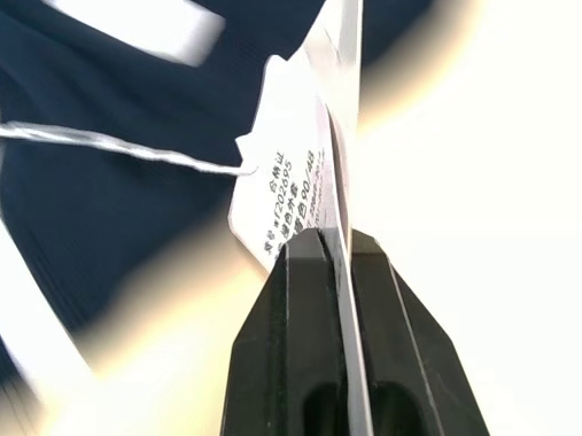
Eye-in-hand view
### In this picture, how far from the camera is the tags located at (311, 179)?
10.4 centimetres

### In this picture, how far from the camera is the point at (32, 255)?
15.3 centimetres

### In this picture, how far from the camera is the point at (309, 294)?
6.9 centimetres

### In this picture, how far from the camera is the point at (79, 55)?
19.4 centimetres

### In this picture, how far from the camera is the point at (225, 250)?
14.7 centimetres

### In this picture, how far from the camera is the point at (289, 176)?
12.3 centimetres

